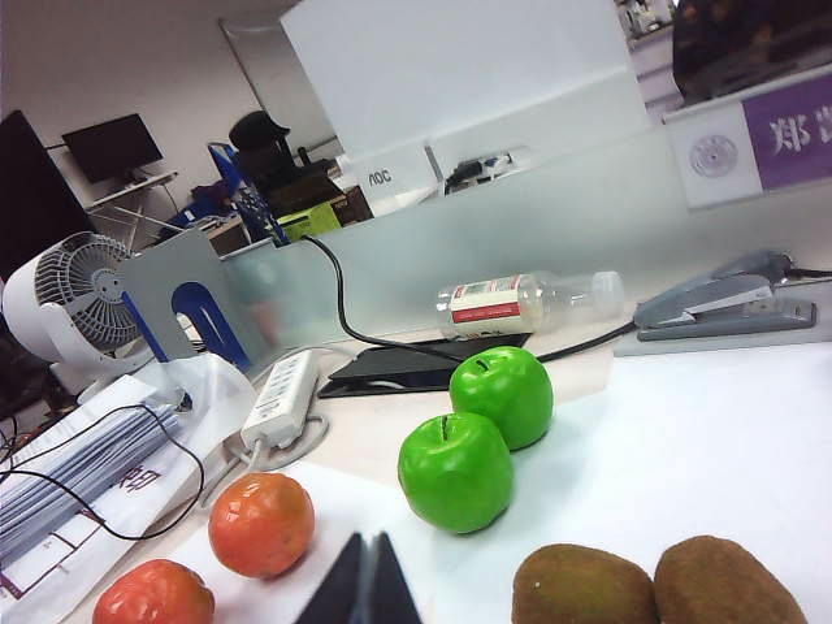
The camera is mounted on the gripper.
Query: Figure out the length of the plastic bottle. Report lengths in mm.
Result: Maybe 204 mm.
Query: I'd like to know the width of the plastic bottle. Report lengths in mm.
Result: 63 mm wide.
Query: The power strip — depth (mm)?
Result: Roughly 630 mm.
